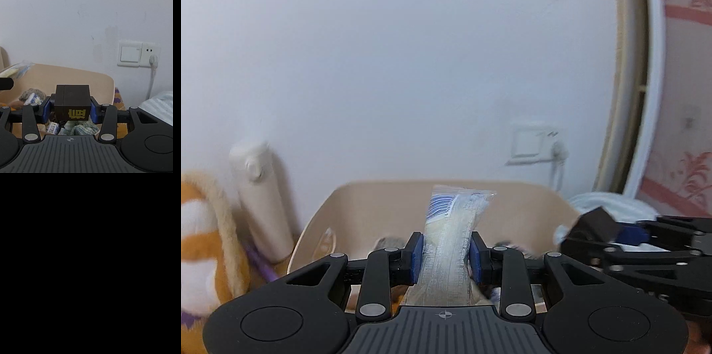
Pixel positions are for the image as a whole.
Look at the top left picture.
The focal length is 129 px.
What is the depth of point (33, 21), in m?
0.415
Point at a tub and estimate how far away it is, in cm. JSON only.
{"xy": [88, 76], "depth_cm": 33.0}
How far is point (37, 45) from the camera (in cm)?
44.7
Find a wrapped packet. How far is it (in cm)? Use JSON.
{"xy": [34, 98], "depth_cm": 33.7}
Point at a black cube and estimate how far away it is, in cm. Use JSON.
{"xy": [72, 101], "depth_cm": 11.2}
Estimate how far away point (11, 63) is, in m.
0.480
